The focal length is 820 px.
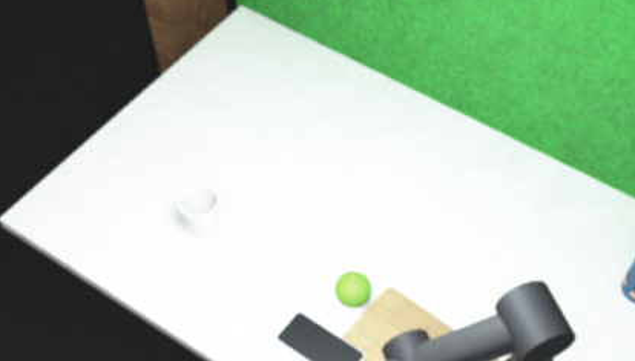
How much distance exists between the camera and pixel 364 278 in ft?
4.427

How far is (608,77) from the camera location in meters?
1.375

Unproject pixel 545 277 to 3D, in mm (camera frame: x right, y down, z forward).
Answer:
(400, 169, 1410)

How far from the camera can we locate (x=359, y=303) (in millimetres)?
1343

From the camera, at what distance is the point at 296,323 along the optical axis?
4.418 feet

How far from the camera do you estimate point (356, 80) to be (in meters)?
1.709

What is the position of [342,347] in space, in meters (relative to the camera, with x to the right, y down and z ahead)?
(0.041, 0.273, 1.317)

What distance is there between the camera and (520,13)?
1400mm

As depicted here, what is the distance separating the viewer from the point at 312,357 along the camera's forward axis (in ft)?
4.291

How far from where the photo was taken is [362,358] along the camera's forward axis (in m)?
1.305
